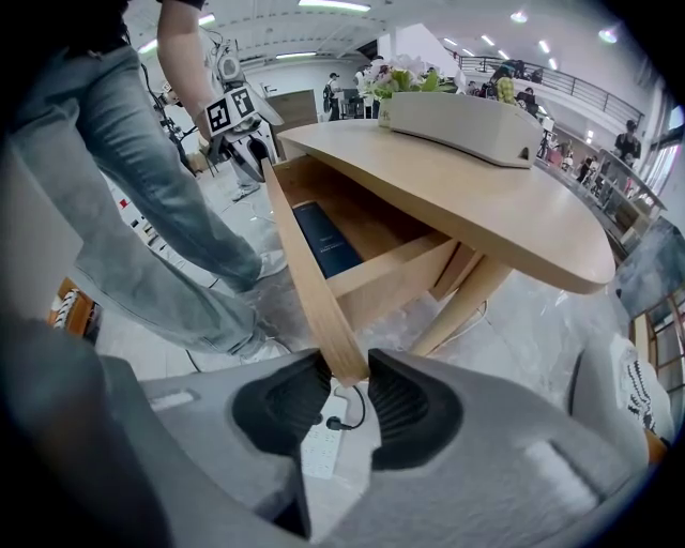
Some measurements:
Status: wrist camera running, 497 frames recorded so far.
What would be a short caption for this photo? Gripper at an open wooden drawer
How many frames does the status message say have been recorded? The status message says 497 frames have been recorded.
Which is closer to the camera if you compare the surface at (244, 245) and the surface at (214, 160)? surface at (214, 160)
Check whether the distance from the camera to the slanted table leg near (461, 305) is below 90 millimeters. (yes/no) No
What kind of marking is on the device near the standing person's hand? Black-and-white square marker patterns
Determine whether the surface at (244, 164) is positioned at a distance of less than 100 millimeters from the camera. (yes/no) No
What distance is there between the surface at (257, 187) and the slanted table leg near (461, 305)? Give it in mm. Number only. 1638
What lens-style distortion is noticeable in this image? Wide-angle fisheye distortion
